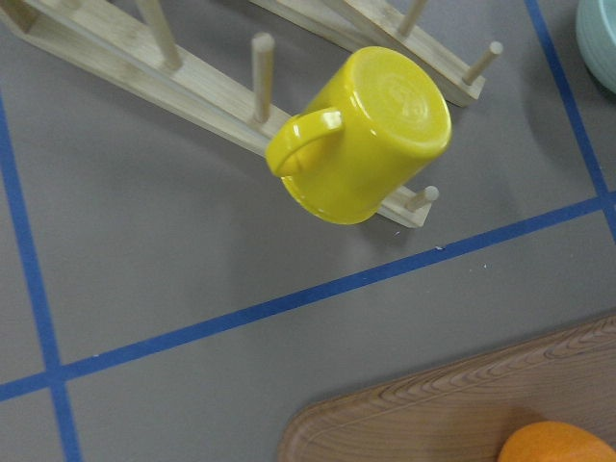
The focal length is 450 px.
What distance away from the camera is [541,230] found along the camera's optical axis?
1.072ft

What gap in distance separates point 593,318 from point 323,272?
19.8 cm

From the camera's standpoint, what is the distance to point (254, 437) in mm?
285

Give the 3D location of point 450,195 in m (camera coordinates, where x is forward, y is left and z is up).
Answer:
(0.323, -0.103, 0.027)

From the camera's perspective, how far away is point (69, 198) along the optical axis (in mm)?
293

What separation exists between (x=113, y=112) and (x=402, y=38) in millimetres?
201

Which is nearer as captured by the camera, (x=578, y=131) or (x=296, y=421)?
(x=296, y=421)

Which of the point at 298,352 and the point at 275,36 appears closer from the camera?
the point at 298,352

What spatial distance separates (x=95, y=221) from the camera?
0.963 feet

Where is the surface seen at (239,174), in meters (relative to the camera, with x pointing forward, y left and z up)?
(0.307, 0.047, 0.040)

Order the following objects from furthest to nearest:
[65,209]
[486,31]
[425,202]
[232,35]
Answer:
[486,31], [232,35], [65,209], [425,202]

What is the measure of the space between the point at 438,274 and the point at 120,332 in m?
0.217

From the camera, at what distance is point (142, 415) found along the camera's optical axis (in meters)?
0.280

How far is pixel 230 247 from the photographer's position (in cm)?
30.2

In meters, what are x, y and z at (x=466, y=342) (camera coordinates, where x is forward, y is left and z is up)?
(0.309, -0.109, -0.076)

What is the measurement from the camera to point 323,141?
216 mm

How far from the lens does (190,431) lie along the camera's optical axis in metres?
0.281

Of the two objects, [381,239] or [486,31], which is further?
[486,31]

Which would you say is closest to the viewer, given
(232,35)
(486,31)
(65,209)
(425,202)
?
(425,202)

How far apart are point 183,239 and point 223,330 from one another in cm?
6.6

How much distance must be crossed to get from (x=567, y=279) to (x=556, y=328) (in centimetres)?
3.7

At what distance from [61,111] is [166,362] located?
0.598ft

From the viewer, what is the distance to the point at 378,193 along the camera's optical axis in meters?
0.232
